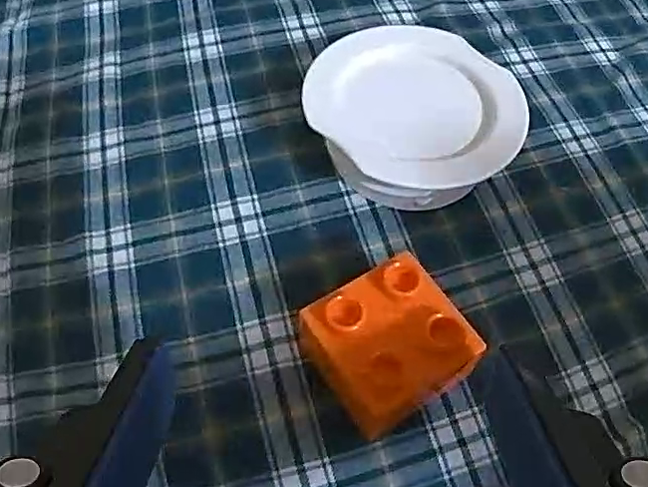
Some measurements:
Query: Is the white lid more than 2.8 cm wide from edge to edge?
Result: yes
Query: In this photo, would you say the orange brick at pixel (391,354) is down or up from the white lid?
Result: down
